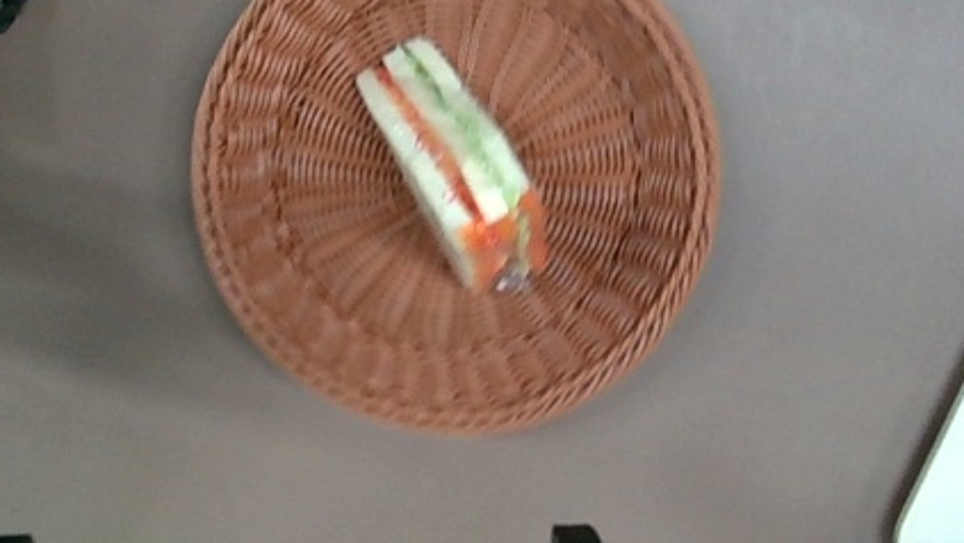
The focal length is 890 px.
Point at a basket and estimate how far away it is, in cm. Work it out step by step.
Location: (329, 270)
Edges: (222, 51), (691, 286)
Span in pixels = √((691 - 222)² + (286 - 51)²) = 525 px
Actual span ≈ 29.2 cm
Depth = focal length · actual span / span in pixels = 890 · 29.2 / 525 = 49.5 cm
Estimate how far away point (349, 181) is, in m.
0.537
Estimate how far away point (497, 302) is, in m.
0.544
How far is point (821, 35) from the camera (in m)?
0.514
